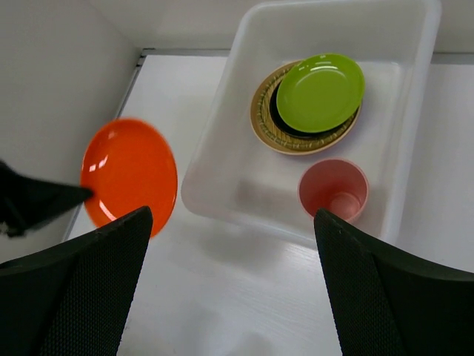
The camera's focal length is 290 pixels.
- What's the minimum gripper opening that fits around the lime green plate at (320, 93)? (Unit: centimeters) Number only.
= 14.8
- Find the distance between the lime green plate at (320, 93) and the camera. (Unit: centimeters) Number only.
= 50.8
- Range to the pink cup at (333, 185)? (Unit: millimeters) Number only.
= 443
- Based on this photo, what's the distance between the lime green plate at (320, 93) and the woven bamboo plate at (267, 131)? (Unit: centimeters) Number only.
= 11.3
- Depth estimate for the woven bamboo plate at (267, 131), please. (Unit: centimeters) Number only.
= 52.6
